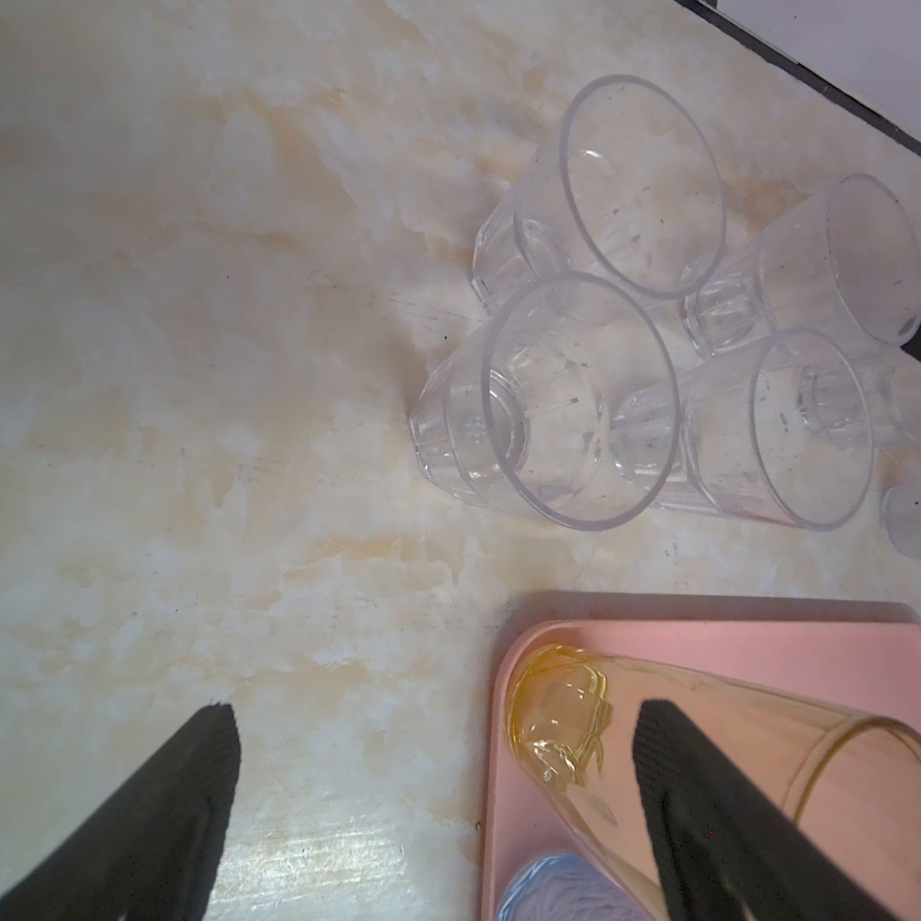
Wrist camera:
The pink tray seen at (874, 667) — left of the gripper or not? True or false?
=> false
What forward distance along the gripper's axis separates the fingertips from the pink tray, in centimetres?
=> 19.1
